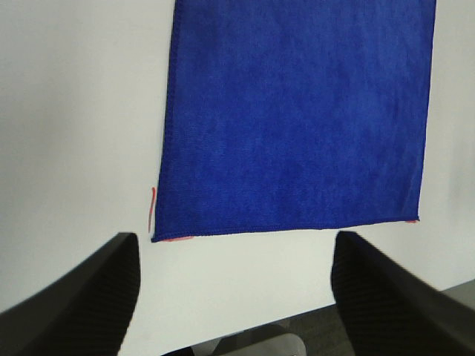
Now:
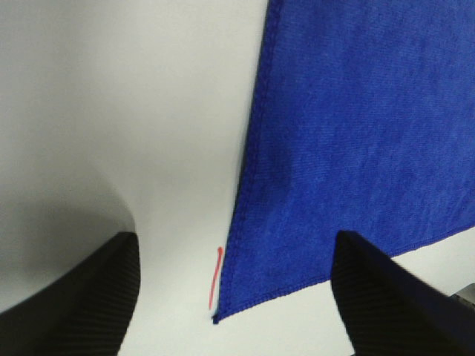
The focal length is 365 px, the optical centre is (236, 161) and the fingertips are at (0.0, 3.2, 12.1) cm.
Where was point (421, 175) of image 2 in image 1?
[307, 167]
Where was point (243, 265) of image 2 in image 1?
[170, 203]
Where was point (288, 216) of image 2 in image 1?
[200, 175]
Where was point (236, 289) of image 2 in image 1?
[167, 220]
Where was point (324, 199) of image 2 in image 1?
[226, 168]
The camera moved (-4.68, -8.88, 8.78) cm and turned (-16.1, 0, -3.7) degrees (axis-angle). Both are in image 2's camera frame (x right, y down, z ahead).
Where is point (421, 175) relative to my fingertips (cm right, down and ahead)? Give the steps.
Match in image 1: (307, 167)
Lens distortion: small
Without the rotation = (307, 167) rotated by (16.1, 0, 3.7) degrees = (312, 67)
Parallax in x = 312 - 421 = -109 px
Pixels from centre = 312 - 236 = 76 px
Depth = (focal length * move right - pixels from centre * move ahead) / parallax = (365 * (-4.68) - 76 * 8.78) / (-109) = (-1708.2 - 667.28) / (-109) = -2375.48 / (-109) = 21.8 cm
Right of the camera: about 10.9 cm
Down from the camera: about 0.8 cm
Offset = (right, down, depth) - fingertips = (10.9, 0.8, 21.8) - (0.0, 3.2, 12.1) = (10.9, -2.4, 9.7) cm
Between the fingers? no
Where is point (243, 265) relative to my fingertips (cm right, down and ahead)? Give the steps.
Match in image 1: (170, 203)
Lens distortion: small
Without the rotation = (170, 203) rotated by (16.1, 0, 3.7) degrees = (170, 95)
Parallax in y = 95 - 265 = -170 px
Pixels from centre = 95 - 161 = -66 px
Depth = (focal length * move down - pixels from centre * move ahead) / parallax = (365 * (-8.88) - (-66) * 8.78) / (-170) = (-3241.2 - (-579.48)) / (-170) = -2661.72 / (-170) = 15.7 cm
Right of the camera = (x - centre x) * depth / focal length = (243 - 236) * 15.7 / 365 = 0.3 cm
Down from the camera = (y - centre y) * depth / focal length = (265 - 161) * 15.7 / 365 = 4.5 cm
Offset = (right, down, depth) - fingertips = (0.3, 4.5, 15.7) - (0.0, 3.2, 12.1) = (0.3, 1.3, 3.6) cm
Between the fingers? no
